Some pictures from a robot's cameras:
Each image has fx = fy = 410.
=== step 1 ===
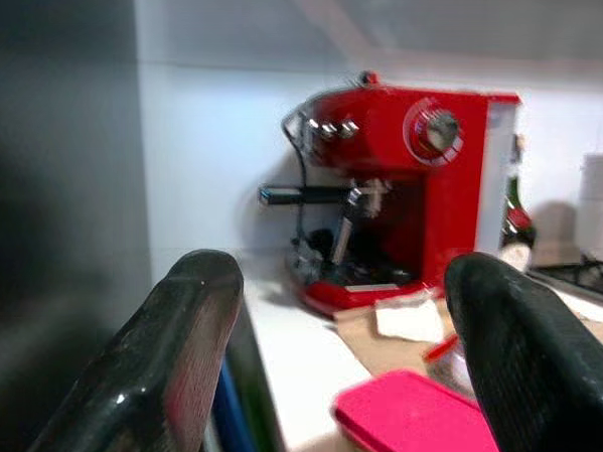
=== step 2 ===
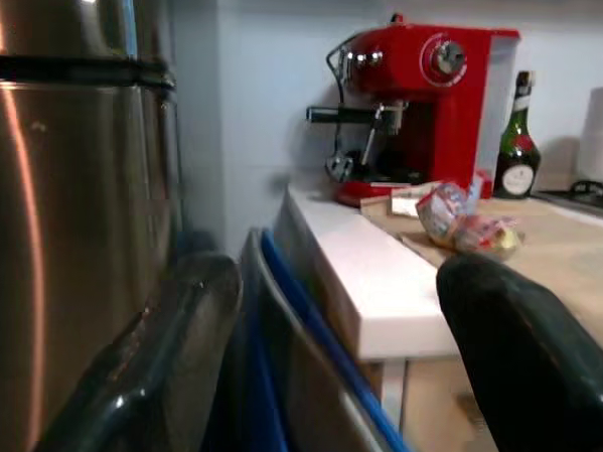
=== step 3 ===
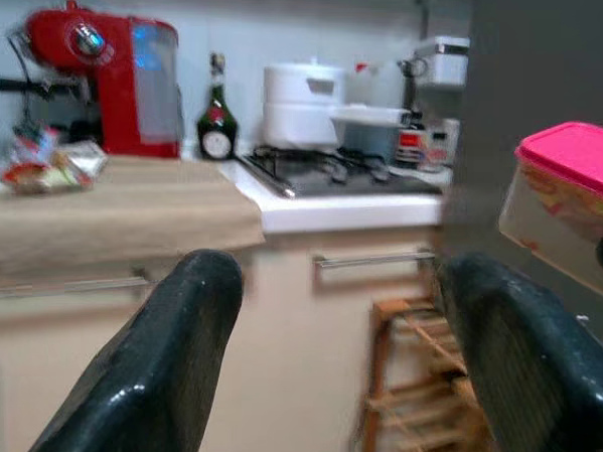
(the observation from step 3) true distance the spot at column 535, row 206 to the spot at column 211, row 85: 82.0 centimeters
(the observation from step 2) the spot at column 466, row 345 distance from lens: 8.8 centimeters
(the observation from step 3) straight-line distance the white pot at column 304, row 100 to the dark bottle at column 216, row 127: 21.8 centimeters
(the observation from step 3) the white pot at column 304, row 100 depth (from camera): 85.0 centimeters
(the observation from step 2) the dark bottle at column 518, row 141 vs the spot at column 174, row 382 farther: the dark bottle at column 518, row 141
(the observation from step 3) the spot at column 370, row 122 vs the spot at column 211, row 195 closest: the spot at column 211, row 195
